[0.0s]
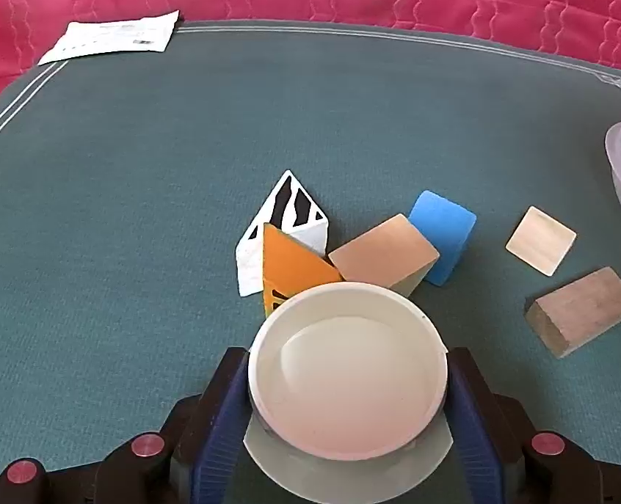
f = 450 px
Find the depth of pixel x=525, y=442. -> It's roughly 0.073m from the lens.
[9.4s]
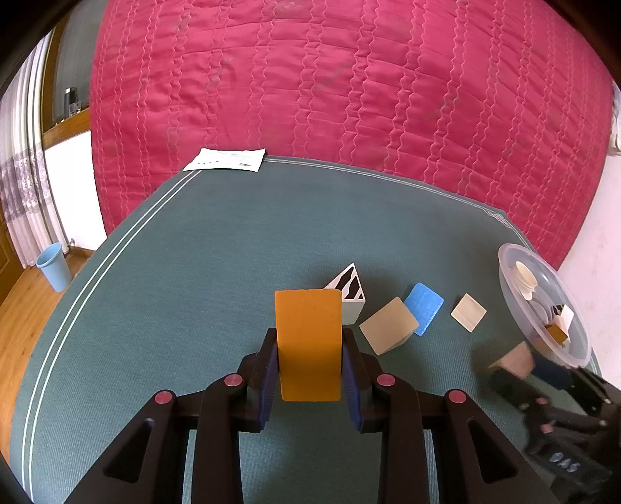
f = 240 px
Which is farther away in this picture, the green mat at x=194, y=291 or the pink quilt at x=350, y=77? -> I'd go with the pink quilt.
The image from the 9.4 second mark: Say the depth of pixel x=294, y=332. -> 0.101m.
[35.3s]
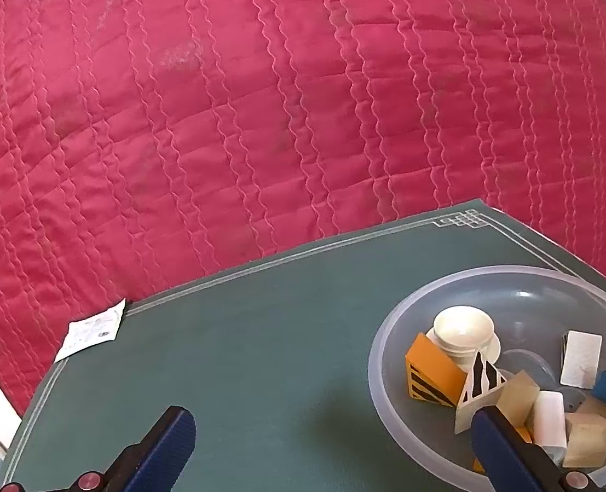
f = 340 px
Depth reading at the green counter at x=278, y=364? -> About 0.297m.
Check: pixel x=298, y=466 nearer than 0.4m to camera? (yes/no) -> Yes
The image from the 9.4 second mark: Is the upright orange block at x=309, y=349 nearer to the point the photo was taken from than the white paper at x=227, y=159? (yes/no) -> Yes
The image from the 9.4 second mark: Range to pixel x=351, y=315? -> Roughly 0.174m.
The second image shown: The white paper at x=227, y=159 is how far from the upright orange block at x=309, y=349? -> Straight line: 0.424m.
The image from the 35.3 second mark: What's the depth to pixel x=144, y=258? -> 0.520m or so.
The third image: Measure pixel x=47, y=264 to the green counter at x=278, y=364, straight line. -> 0.515m
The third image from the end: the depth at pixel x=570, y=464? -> Somewhere near 0.064m.
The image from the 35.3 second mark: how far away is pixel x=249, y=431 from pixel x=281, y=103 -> About 0.425m, straight-line.
